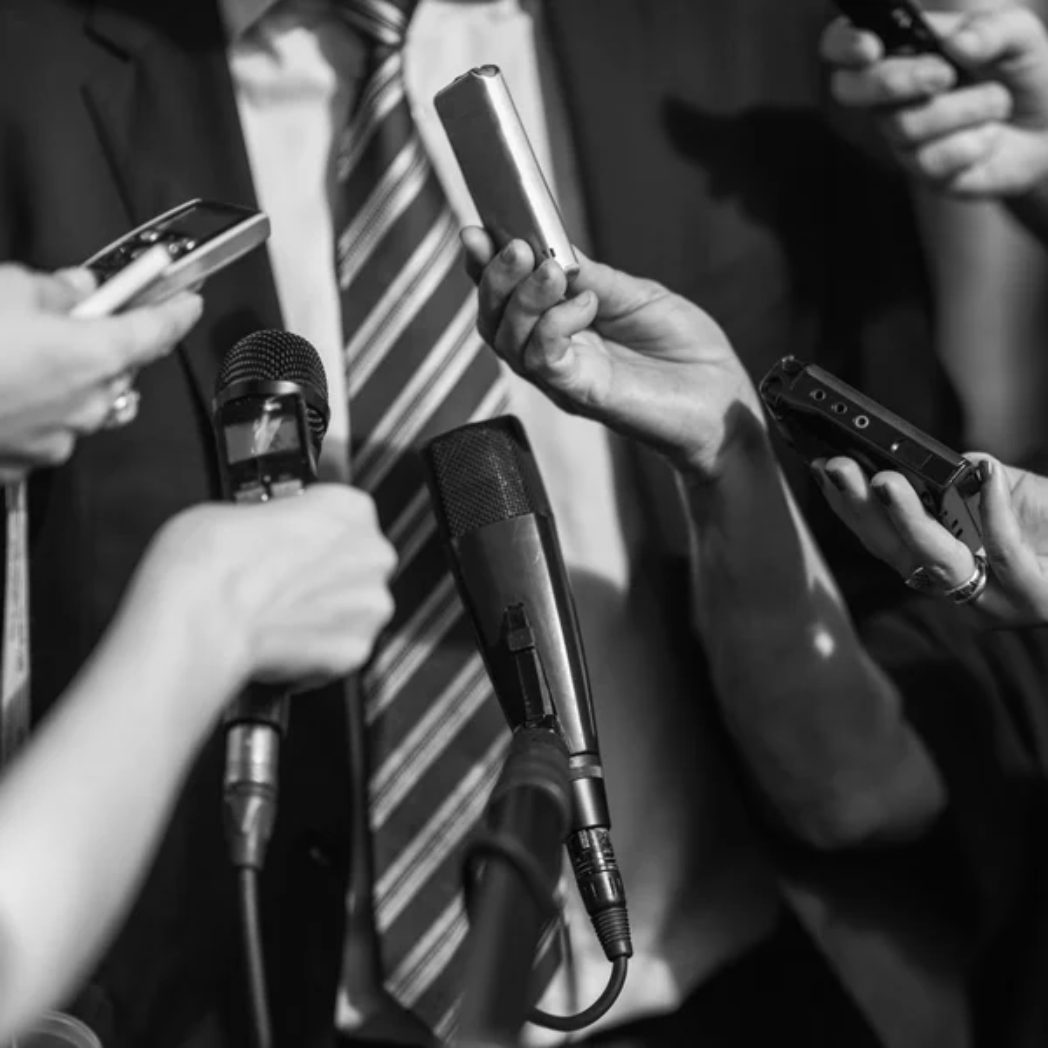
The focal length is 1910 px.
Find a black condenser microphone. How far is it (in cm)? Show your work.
Pixel: (528, 626)
Edges: (465, 427), (627, 956)
Size in pixels = √((627 − 465)² + (956 − 427)²) = 553 px
True size ≈ 26.0 cm
Depth = focal length × true size / size in pixels = 1910 × 26.0 / 553 = 89.8 cm
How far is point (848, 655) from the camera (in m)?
1.109
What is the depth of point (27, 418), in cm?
84.1
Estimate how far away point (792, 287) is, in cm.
118.9
